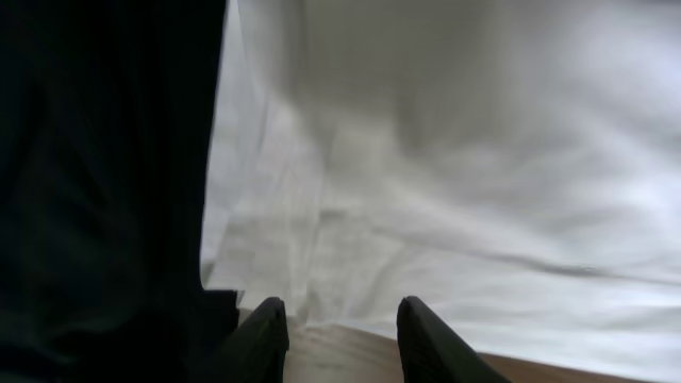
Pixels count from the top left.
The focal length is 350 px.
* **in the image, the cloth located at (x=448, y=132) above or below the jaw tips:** above
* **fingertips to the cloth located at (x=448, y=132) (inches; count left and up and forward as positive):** -1.8, 1.2, 3.0
